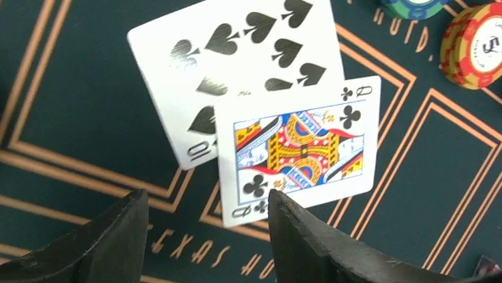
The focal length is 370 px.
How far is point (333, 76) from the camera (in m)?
0.174
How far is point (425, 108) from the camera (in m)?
0.199
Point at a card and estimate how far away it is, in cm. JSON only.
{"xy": [248, 43], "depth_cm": 15.6}
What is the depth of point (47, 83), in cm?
13.6
